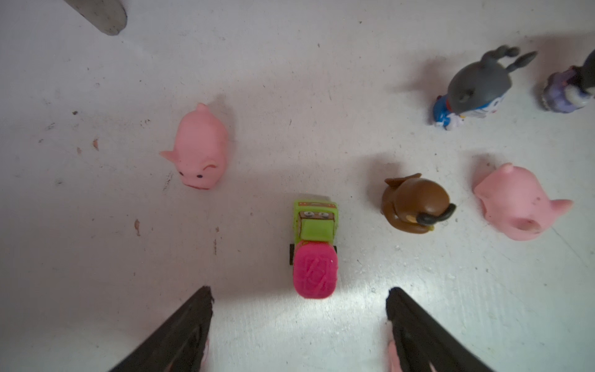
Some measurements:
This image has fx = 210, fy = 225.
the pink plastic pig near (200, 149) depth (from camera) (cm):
12.5
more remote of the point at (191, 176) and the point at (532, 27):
point at (532, 27)
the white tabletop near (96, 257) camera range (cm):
14.4
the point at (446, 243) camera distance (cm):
14.7
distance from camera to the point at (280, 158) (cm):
15.0
